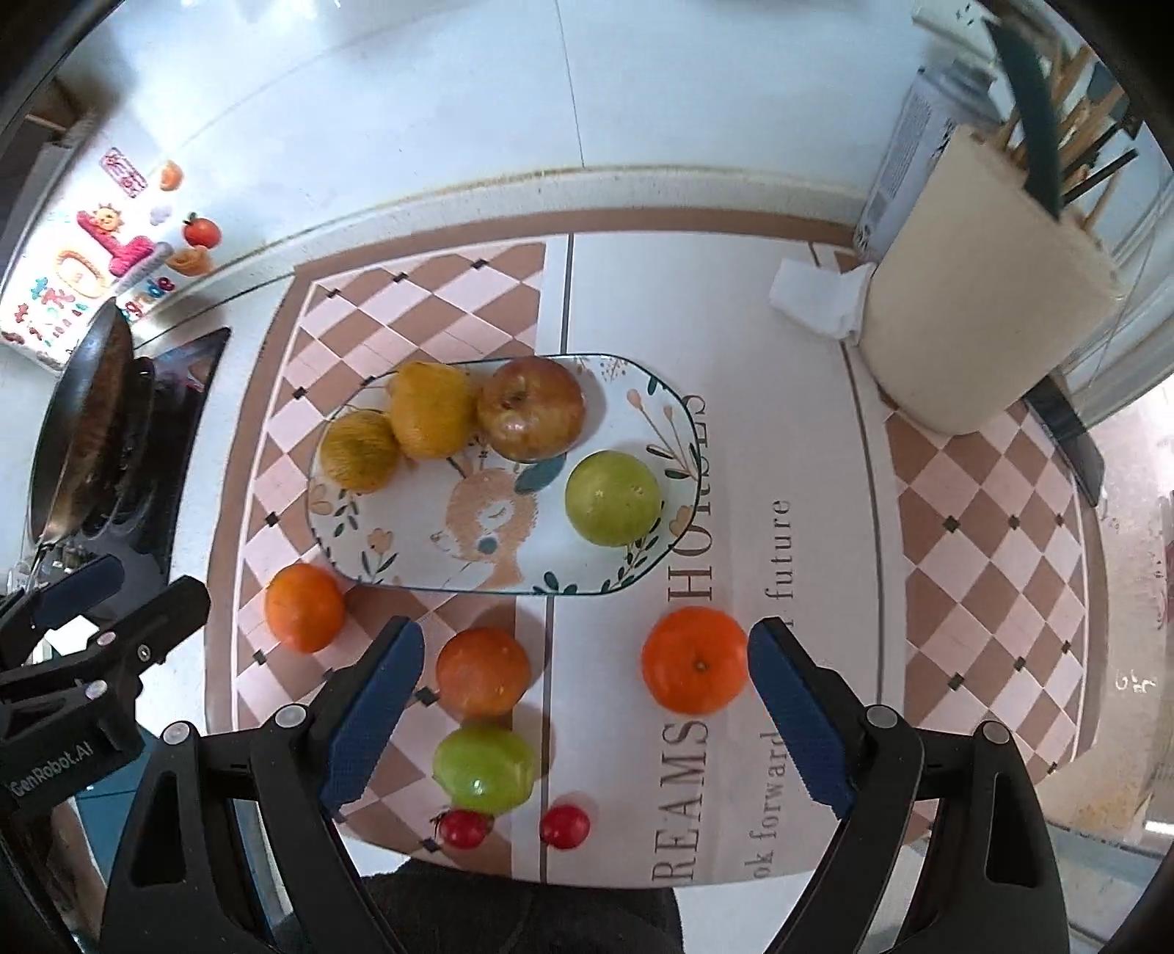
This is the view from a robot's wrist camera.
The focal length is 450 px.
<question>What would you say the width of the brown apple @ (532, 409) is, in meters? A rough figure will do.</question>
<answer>0.06</answer>
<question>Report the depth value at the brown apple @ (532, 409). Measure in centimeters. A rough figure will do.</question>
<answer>25</answer>
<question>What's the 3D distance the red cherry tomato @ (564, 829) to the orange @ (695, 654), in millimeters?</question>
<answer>138</answer>
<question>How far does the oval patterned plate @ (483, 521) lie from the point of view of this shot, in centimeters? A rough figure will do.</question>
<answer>29</answer>
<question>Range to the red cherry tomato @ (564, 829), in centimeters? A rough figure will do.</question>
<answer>22</answer>
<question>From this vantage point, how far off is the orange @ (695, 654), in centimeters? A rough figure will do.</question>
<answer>22</answer>
